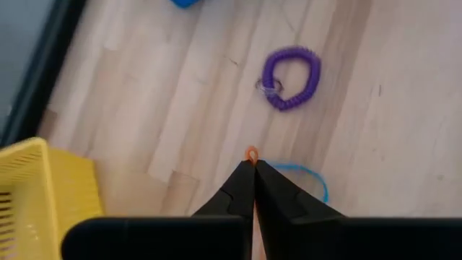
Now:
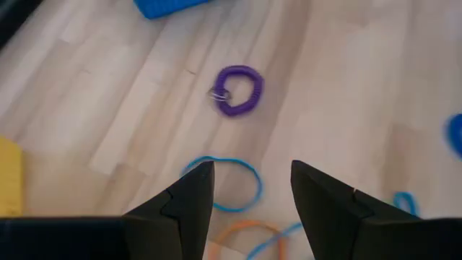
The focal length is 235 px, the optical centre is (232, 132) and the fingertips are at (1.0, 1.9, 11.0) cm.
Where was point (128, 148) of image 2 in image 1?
[181, 154]
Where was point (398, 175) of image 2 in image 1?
out of view
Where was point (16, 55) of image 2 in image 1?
[73, 69]
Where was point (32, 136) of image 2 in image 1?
[98, 148]
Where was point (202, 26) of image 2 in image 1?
[242, 3]
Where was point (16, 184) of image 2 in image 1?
[94, 195]
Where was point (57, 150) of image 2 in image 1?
[119, 159]
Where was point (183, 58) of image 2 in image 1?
[225, 48]
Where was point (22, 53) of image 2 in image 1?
[78, 69]
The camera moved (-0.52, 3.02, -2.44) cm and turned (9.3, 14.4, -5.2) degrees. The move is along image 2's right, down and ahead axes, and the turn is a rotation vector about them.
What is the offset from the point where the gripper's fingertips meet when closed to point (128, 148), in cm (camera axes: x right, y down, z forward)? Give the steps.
Same point in image 1: (181, 154)
Lens distortion: small
Without the rotation = (181, 154) rotated by (-9.3, -14.4, 5.2) degrees = (107, 189)
Disparity in y = 189 - 148 = 41 px
Pixels from centre = 189 - 132 = 57 px
Depth = (focal length * move down - pixels from centre * move ahead) / disparity = (235 * 3.02 - 57 * (-2.44)) / 41 = (709.7 - (-139.08)) / 41 = 848.78 / 41 = 20.7 cm
Right of the camera ≈ -9.3 cm
Down from the camera ≈ 1.5 cm
From the fingertips = (right, down, depth) - fingertips = (-9.3, 1.5, 20.7) - (1.0, 1.9, 11.0) = (-10.3, -0.4, 9.7) cm
Between the fingers? no
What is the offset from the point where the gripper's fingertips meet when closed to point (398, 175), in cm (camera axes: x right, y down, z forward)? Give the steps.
Same point in image 1: out of view, so can't triangulate
Depth ≈ 21.6 cm
Right of the camera ≈ 15.5 cm
Down from the camera ≈ 4.1 cm
From the fingertips = (right, down, depth) - fingertips = (15.5, 4.1, 21.6) - (1.0, 1.9, 11.0) = (14.5, 2.2, 10.6) cm
Between the fingers? no
